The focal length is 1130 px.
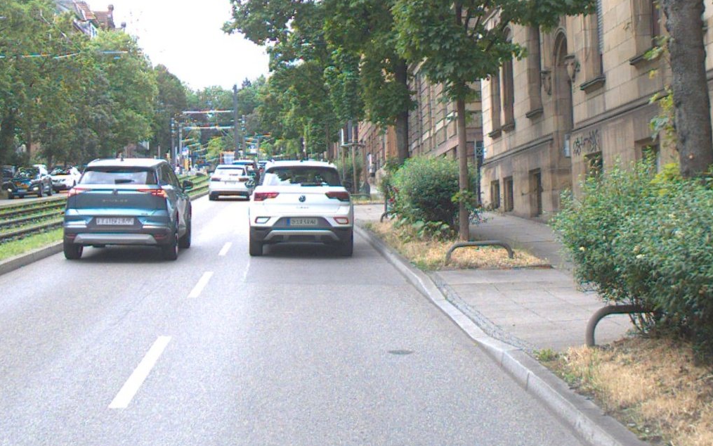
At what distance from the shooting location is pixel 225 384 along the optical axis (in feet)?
26.5

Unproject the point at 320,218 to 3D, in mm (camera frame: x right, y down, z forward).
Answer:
(-570, -70, 18129)

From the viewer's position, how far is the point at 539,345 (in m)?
9.04

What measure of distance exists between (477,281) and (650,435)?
7.83 m

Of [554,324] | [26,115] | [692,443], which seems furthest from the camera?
[26,115]

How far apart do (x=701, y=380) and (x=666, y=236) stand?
3.33ft

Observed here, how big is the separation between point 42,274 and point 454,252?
581 cm

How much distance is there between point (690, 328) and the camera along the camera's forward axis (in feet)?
23.0

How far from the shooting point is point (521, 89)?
26.1m

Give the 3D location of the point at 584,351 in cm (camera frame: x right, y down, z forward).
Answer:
(161, 86, 814)

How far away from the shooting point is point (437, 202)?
55.8 ft

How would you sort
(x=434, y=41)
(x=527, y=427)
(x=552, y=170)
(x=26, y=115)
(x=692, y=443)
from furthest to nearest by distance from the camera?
(x=26, y=115) → (x=552, y=170) → (x=434, y=41) → (x=527, y=427) → (x=692, y=443)

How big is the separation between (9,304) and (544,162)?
13582 millimetres

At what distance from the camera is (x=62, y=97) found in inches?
2767

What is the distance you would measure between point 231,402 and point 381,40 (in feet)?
48.6

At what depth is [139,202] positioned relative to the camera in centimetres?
1676

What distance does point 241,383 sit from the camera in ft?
26.6

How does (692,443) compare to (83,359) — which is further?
(83,359)

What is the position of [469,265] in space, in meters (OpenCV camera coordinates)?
(1.46, 0.52, 14.89)

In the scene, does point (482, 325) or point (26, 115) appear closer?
point (482, 325)

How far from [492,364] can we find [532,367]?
0.89 meters

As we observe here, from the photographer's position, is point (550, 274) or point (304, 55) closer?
point (550, 274)

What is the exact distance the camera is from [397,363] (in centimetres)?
915
